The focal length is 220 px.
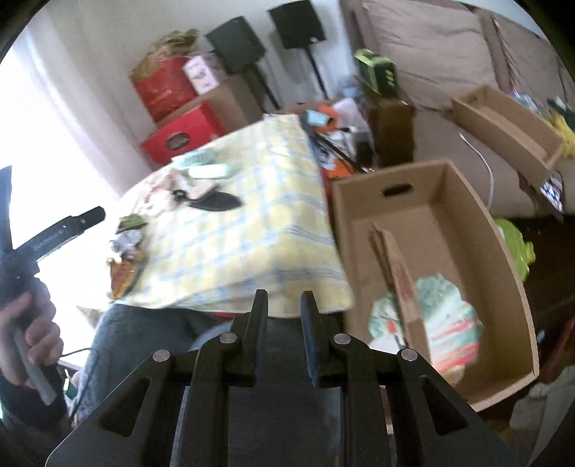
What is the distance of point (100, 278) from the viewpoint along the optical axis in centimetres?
34.1

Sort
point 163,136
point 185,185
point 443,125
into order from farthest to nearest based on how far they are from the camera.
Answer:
point 163,136 → point 443,125 → point 185,185

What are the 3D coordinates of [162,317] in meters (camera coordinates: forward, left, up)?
(0.230, 0.147, -0.098)

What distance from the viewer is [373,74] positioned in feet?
1.151

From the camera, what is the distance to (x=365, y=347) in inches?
2.69

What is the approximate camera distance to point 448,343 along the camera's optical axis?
23.6cm

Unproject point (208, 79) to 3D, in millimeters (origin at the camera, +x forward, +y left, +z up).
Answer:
(657, 284, 613)

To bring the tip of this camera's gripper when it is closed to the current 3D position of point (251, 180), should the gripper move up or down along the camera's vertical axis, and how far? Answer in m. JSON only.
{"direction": "up", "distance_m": 0.119}

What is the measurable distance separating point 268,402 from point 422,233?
394 mm

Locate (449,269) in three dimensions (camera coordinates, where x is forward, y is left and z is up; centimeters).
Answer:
(30.3, -29.2, -5.4)

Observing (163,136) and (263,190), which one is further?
(163,136)

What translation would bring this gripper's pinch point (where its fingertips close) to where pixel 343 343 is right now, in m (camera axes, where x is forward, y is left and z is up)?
(-0.057, -0.021, -0.002)

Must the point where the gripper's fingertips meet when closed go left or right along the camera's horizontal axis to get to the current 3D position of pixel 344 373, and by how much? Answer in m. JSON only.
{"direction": "right", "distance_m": 0.020}

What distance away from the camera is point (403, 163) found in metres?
0.430

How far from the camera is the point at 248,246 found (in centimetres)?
22.5

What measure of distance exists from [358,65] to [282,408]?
68.3cm

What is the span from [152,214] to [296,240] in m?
0.301

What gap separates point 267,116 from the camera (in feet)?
2.429

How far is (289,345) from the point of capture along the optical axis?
0.518 ft

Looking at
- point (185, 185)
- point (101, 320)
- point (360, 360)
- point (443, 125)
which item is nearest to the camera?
point (360, 360)

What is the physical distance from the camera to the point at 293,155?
1.000 ft

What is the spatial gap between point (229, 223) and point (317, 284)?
132mm

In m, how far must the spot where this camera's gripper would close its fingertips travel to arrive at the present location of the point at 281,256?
0.075

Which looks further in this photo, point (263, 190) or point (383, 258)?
point (383, 258)

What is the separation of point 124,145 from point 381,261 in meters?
0.878

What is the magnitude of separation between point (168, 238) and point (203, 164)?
0.157m
